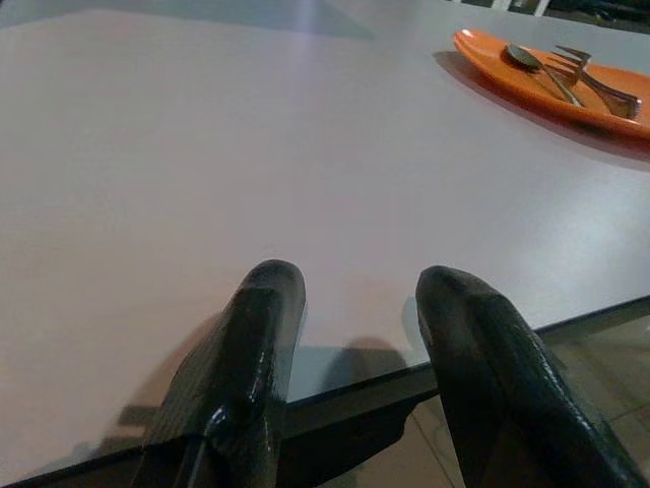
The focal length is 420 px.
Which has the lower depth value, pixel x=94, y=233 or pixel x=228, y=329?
pixel x=228, y=329
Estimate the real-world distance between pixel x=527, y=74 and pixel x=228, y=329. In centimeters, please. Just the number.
41.0
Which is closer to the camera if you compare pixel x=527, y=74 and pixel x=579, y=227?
pixel x=579, y=227
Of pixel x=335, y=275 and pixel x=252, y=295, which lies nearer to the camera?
pixel x=252, y=295
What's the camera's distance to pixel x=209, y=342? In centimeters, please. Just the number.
7.0
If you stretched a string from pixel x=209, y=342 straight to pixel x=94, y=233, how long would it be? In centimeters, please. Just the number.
8.0
